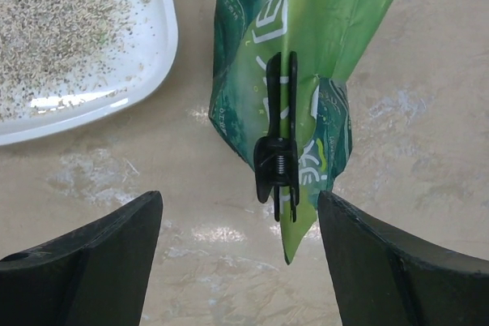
Along the line the hand is pointing, how far ahead of the fingertips does the small black clip lie? Use a full sentence.
The gripper's remaining advance to be level with the small black clip is 2.1 centimeters.

How far do I shift left or right to line up with the green bag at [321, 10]? Use a full sentence.
Measured left/right from the fingertips, the green bag sits 4.6 centimeters right.

To center the gripper on the small black clip, go left or right? Use a full sentence.
The small black clip is positioned to the gripper's right.

What distance along the pointing axis separates the jaws from the green bag? Use a full sentence.
The forward distance from the fingertips along the gripper's axis to the green bag is 9.8 centimeters.

